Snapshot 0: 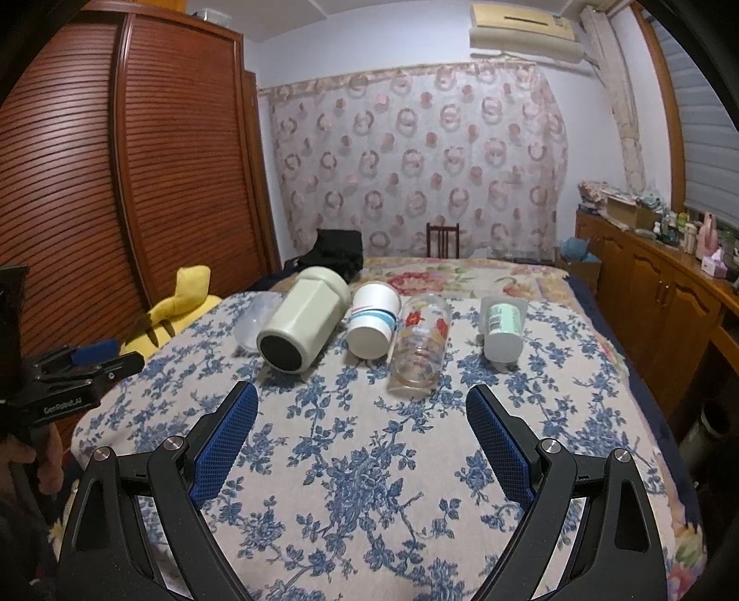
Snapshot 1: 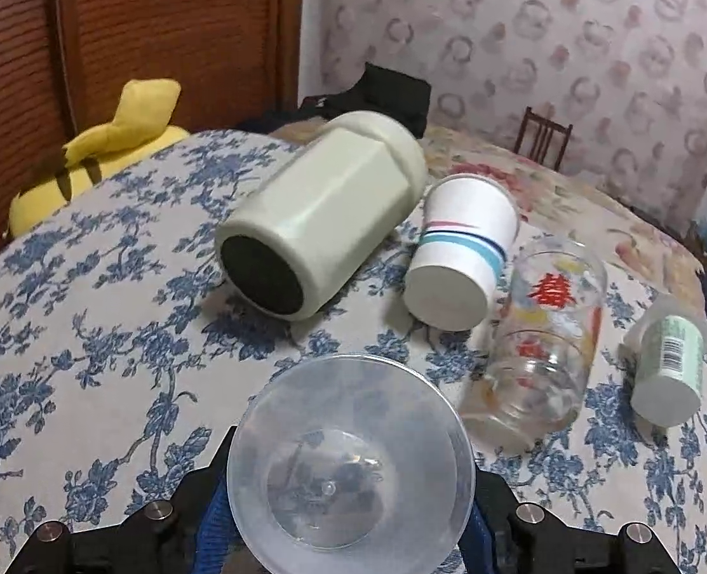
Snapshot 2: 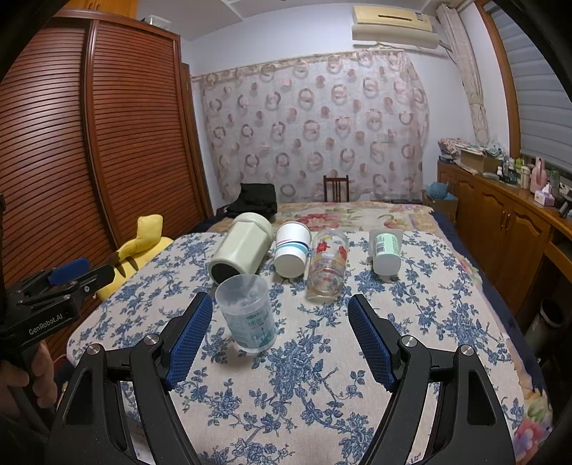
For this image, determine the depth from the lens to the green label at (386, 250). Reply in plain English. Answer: Depth: 31.4 centimetres.
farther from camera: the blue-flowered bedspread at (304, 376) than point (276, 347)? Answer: nope
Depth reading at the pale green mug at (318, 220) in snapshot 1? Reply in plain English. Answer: 19.1 centimetres, roughly.
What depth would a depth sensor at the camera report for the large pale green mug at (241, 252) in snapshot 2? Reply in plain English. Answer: Depth: 33.5 centimetres.
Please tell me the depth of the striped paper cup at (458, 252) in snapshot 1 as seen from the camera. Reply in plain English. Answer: It's 20.3 centimetres away.
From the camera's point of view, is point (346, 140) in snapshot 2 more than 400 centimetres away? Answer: nope
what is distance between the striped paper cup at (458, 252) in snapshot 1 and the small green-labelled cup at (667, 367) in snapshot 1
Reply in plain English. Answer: roughly 14.6 centimetres
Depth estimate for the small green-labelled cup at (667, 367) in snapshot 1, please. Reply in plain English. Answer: I'd say 17.1 centimetres.
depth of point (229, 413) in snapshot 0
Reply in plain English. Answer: Close to 8.8 centimetres.
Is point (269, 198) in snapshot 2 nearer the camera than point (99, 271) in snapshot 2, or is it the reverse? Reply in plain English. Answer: It's point (99, 271) in snapshot 2.
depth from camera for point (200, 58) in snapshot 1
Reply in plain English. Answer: Roughly 87.1 centimetres from the viewpoint.
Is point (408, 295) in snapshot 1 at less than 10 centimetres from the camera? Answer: nope
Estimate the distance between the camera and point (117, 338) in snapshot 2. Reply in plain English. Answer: 25.1 centimetres or so.
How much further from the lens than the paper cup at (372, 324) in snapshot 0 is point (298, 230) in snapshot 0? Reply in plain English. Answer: That's about 201.1 centimetres.
